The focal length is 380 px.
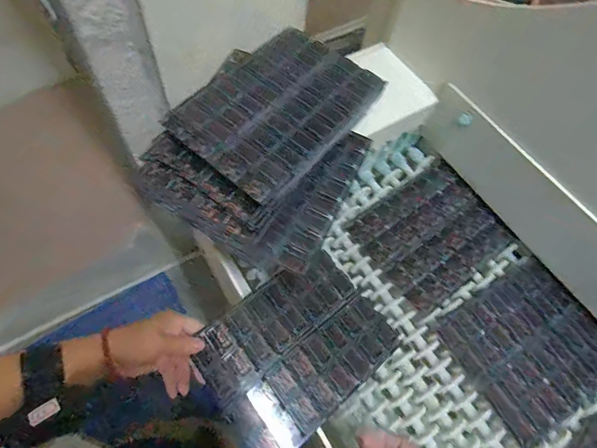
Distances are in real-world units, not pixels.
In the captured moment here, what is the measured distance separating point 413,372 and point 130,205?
3.952 feet

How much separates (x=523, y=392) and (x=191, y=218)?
1.577ft

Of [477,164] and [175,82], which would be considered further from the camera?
[175,82]

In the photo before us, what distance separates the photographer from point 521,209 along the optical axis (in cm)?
61.1

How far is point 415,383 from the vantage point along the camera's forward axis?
1.702 feet

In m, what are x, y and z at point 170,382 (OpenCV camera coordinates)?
(-0.150, 0.183, 0.451)

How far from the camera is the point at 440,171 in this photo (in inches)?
25.95

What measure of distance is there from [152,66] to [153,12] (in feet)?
0.358

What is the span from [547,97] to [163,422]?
72.6cm

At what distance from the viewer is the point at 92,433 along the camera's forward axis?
0.403 m

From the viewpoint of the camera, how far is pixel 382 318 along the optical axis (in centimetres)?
54.6

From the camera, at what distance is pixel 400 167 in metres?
0.687

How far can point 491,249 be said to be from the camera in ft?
1.989

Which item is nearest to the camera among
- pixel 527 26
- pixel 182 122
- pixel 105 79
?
pixel 182 122

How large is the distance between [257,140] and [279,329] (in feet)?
0.798

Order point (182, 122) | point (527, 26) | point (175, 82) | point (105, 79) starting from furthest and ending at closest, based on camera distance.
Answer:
point (175, 82), point (105, 79), point (527, 26), point (182, 122)

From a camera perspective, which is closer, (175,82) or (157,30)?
(157,30)

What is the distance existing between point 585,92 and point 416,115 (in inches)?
9.96

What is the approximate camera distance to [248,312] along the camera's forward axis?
1.650 ft

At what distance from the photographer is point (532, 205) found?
1.968 ft

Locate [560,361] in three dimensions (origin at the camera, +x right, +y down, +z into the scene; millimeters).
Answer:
(349, 182, 539)

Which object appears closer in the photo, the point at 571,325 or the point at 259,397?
the point at 259,397

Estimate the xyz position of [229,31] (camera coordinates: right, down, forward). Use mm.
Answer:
(-142, -394, 751)
